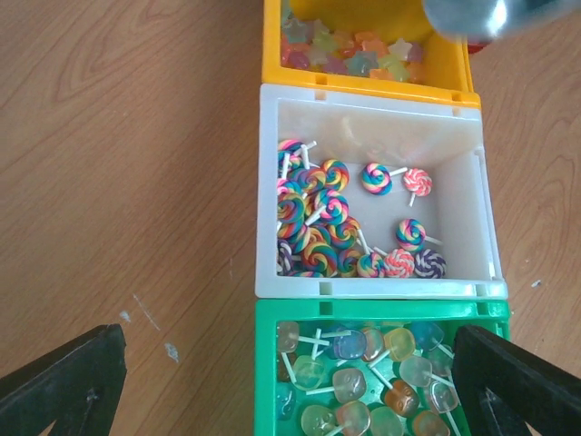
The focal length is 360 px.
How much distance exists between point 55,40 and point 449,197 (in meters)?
0.33

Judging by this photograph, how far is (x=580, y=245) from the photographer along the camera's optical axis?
311 millimetres

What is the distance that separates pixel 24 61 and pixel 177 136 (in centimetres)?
12.5

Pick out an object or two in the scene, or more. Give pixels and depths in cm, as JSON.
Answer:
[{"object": "green bin", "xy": [381, 311], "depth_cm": 18.4}]

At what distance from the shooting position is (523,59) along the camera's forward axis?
355mm

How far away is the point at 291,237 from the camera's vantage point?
24.0 centimetres

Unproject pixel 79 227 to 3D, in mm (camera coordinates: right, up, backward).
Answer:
(-141, -5, -239)

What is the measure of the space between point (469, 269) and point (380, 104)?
0.13m

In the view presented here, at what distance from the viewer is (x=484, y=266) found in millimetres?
241

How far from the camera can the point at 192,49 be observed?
0.29 meters

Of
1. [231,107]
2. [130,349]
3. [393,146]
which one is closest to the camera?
[130,349]

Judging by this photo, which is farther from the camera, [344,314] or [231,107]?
[231,107]

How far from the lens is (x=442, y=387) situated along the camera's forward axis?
0.25 meters

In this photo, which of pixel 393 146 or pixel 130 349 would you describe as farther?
pixel 393 146

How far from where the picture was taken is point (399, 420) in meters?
0.24

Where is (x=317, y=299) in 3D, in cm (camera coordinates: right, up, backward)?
(1.5, -4.0, -17.9)

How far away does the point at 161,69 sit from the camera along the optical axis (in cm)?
27.9

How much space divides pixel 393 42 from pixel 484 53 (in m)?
0.10
